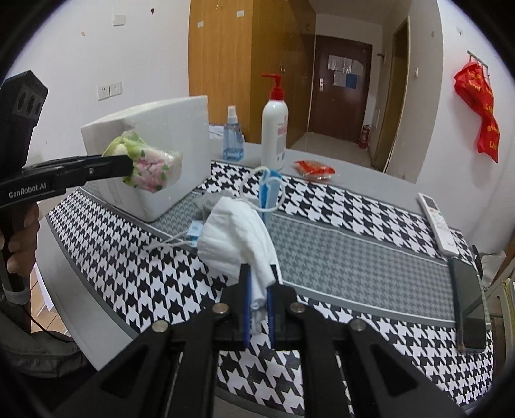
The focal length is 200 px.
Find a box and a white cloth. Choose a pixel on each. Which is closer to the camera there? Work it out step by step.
Box: pixel (174, 123), depth ≈ 24.2 cm
White cloth: pixel (235, 237), depth ≈ 14.3 cm
Comparison: 14.3 < 24.2
Closer: white cloth
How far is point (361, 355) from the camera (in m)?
0.048
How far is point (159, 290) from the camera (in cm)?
18.4
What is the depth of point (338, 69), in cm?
253.5
